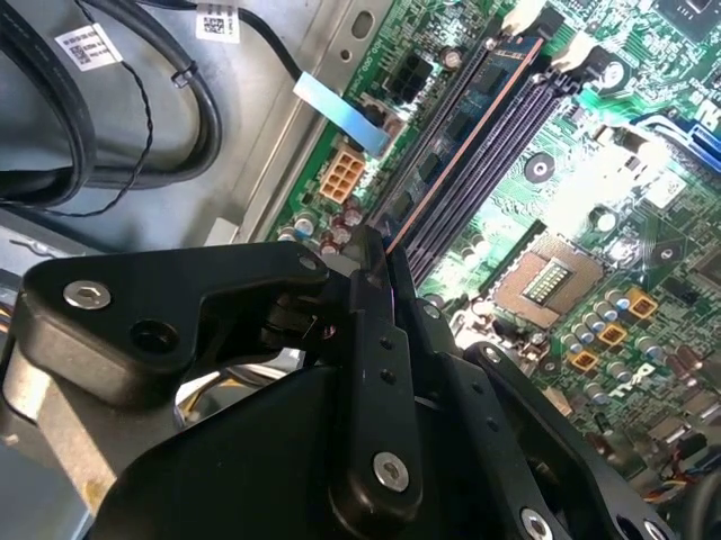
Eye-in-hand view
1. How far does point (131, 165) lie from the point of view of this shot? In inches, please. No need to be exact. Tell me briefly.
Point (131, 165) sits about 7 inches away.
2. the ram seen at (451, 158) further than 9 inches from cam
no
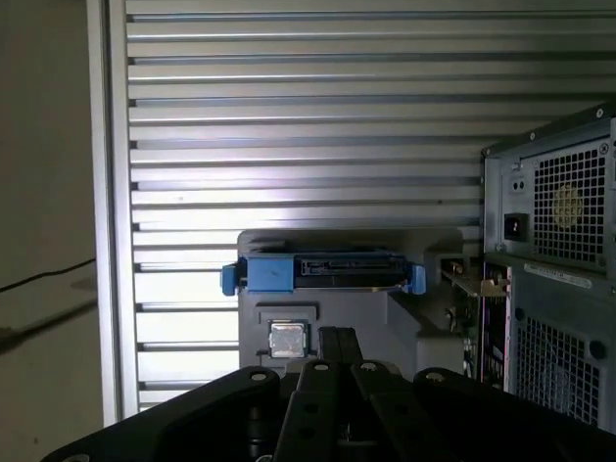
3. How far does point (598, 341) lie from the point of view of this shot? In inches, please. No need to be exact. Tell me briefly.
Point (598, 341) sits about 9 inches away.
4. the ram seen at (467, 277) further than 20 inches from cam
no
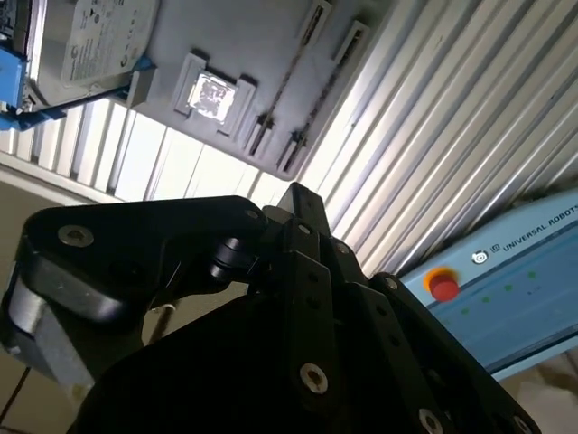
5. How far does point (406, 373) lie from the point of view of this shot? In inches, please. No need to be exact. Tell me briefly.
Point (406, 373) sits about 3 inches away.
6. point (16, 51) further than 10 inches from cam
no
